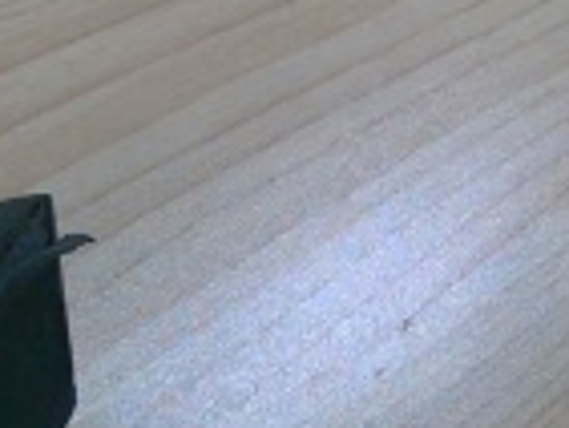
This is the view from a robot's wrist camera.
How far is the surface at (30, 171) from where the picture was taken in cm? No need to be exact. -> 14
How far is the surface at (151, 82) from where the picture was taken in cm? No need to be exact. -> 16
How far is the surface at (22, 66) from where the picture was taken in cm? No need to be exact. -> 16
